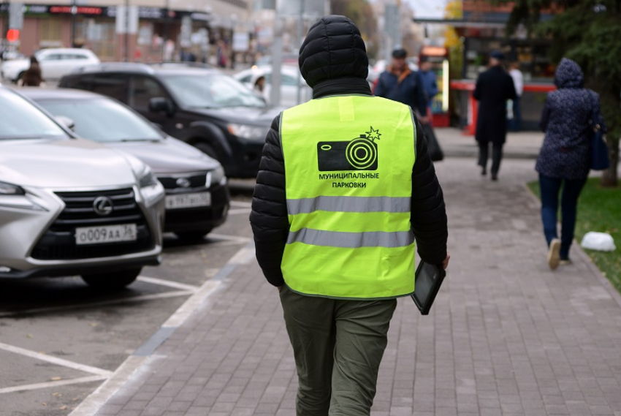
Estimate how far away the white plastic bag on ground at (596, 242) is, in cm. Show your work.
Opposite edges: (581, 242), (615, 246)
Real span ≈ 32.9 cm
Span in pixels = √((615 − 581)² + (246 − 242)²) = 34 px
Focal length ≈ 1120 px
Depth = focal length × real span ÷ span in pixels = 1120 × 32.9 ÷ 34 = 1083.8 cm
